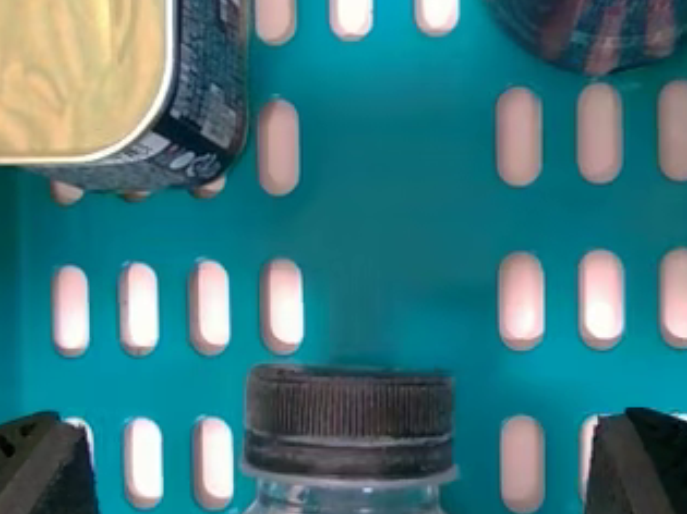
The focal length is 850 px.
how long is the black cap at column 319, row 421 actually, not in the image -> about 0.037 m
